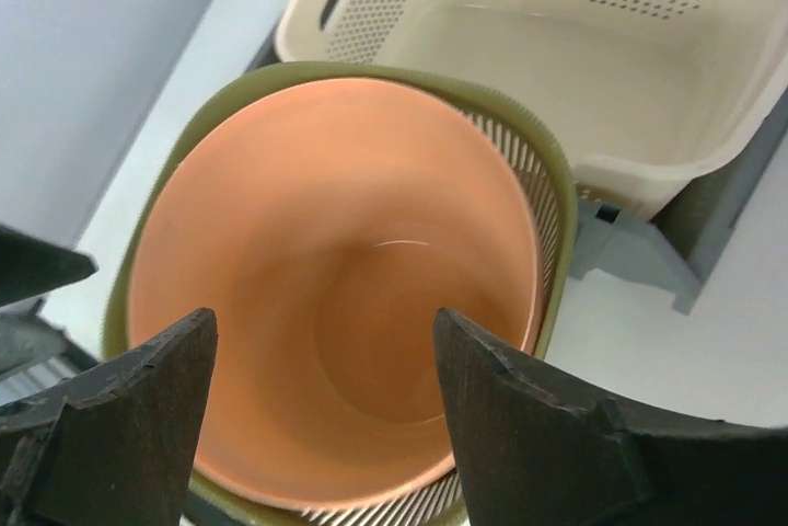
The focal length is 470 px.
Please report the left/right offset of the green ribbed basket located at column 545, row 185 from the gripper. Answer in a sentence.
The lateral offset of the green ribbed basket located at column 545, row 185 from the gripper fingertips is 10.9 cm to the right.
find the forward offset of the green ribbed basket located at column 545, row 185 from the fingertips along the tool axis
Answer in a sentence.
The gripper's remaining advance to be level with the green ribbed basket located at column 545, row 185 is 9.5 cm.
